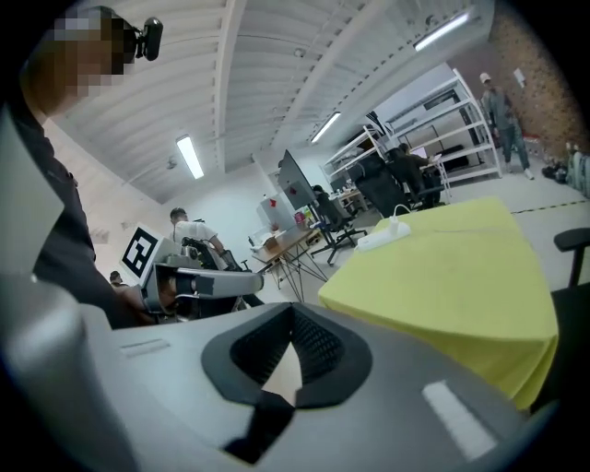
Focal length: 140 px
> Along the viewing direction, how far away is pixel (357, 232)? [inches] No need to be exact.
96 inches.
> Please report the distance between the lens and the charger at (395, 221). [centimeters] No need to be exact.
44 centimeters.
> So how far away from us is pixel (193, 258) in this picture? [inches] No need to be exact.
7 inches.
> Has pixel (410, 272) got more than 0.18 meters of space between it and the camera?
Yep.
